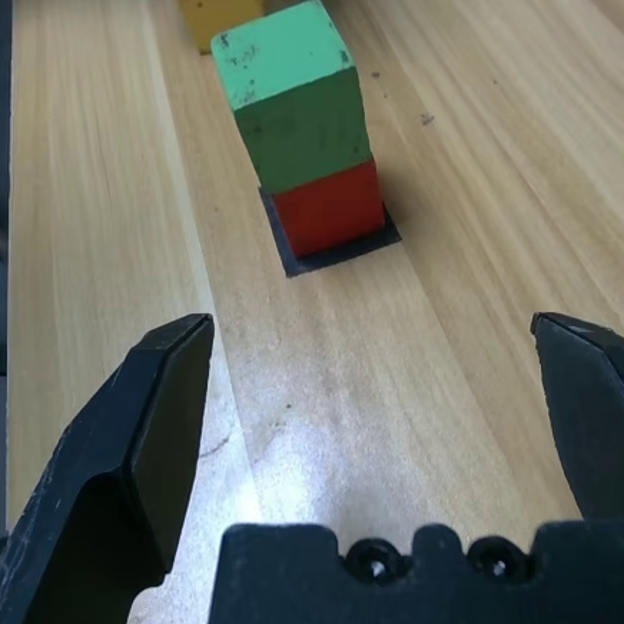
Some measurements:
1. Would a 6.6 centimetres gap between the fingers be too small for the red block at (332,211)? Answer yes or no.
no
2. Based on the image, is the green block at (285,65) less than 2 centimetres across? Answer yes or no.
no
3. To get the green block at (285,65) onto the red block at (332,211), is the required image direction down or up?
down
